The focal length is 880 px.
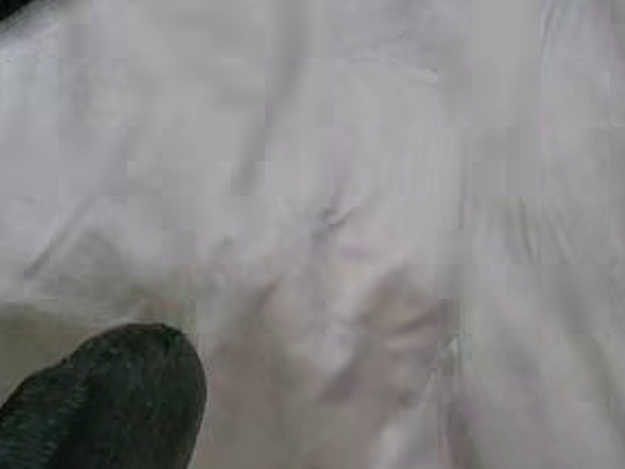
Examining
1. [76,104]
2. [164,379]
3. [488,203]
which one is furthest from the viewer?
[76,104]

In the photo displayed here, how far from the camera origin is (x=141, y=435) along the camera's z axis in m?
0.083

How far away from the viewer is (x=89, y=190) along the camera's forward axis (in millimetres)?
464

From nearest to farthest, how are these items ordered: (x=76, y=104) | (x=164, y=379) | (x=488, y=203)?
(x=164, y=379)
(x=488, y=203)
(x=76, y=104)

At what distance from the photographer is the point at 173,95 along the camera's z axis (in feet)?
1.607

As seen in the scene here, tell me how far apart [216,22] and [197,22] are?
0.013m

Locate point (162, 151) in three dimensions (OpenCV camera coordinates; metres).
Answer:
(-0.076, -0.042, 0.463)

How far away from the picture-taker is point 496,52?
439 mm

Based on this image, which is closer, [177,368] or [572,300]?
[177,368]

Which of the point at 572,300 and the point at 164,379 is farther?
the point at 572,300

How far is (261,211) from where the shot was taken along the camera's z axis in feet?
1.397

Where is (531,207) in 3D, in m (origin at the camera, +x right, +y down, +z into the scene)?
(0.102, -0.012, 0.399)

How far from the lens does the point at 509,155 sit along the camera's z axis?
389 mm

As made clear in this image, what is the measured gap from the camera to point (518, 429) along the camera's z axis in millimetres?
384

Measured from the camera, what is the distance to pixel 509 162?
389mm

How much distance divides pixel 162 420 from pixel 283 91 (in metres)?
0.390

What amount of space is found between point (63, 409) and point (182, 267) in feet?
1.173

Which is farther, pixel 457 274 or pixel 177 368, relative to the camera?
pixel 457 274

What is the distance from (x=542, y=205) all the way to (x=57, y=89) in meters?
0.281

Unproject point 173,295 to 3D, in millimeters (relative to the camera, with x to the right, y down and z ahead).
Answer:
(-67, 31, 434)

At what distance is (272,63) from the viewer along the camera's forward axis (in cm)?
49.0

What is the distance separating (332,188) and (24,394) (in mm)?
342
